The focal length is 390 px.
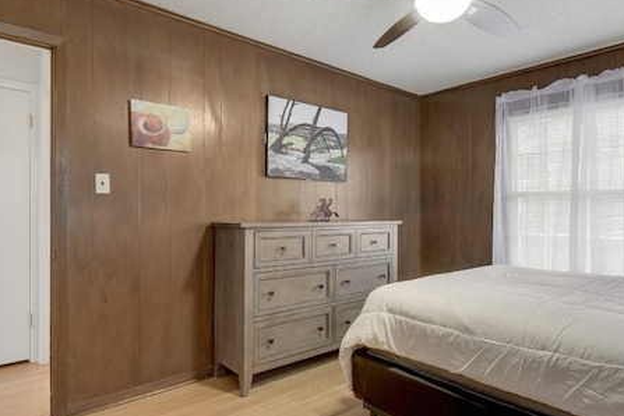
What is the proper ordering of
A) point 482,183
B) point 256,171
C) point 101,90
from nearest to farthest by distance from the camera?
point 101,90
point 256,171
point 482,183

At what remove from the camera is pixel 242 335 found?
2450mm

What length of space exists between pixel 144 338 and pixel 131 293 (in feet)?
0.97

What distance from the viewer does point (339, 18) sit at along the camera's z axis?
8.44ft

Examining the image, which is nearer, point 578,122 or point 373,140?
point 578,122

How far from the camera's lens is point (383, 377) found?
1.85m

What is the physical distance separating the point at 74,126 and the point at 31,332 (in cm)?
188

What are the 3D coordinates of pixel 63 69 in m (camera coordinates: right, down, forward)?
(-1.38, -0.78, 2.23)

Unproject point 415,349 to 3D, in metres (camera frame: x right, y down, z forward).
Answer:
(0.46, 0.62, 1.71)

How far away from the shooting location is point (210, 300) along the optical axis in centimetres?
277

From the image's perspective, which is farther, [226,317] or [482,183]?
[482,183]

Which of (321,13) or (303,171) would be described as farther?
(303,171)

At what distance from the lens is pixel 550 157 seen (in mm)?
3269

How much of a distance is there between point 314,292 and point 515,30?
202 cm

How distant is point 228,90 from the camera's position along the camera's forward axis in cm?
287

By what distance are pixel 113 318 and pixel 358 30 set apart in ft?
8.10

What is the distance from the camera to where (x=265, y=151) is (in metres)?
3.08

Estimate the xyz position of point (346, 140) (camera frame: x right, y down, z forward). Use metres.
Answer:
(0.34, -0.64, 3.67)

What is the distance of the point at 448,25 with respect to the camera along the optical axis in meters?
2.65

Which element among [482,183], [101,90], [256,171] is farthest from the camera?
[482,183]

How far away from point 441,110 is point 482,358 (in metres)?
3.25

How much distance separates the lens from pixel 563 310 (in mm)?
1445

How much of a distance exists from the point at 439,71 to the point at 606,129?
1442 millimetres
